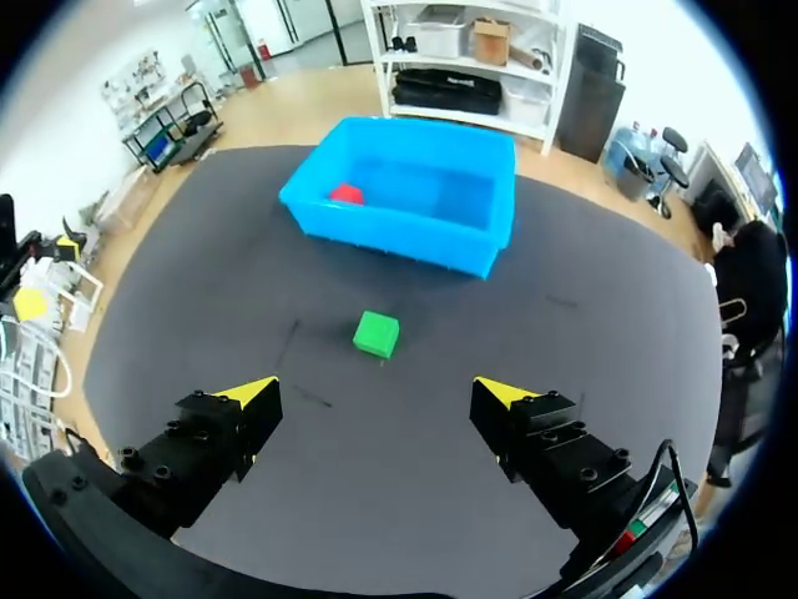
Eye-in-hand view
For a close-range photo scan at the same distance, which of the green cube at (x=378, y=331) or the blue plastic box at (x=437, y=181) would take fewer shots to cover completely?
the green cube
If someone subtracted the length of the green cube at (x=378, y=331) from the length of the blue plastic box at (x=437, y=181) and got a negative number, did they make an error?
yes
